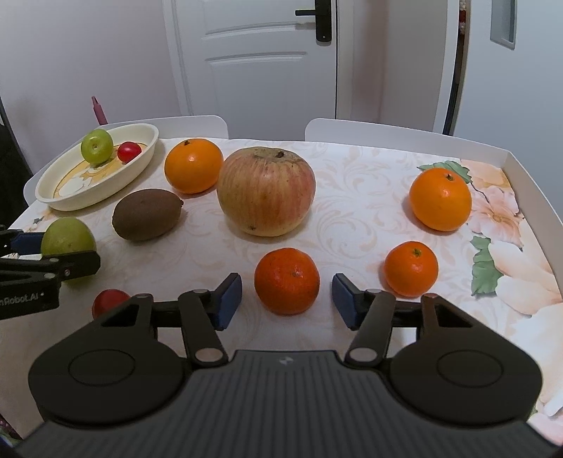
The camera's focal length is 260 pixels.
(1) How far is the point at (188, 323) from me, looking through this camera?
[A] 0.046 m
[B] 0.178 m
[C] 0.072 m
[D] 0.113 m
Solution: [C]
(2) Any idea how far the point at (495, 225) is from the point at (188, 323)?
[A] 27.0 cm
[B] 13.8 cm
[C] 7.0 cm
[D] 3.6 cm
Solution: [A]
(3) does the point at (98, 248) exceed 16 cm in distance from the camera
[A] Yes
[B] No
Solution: [A]
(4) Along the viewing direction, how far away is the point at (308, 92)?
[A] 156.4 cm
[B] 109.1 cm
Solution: [B]
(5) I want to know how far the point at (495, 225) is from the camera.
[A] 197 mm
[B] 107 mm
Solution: [A]
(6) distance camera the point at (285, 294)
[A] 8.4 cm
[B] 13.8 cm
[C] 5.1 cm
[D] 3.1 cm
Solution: [B]
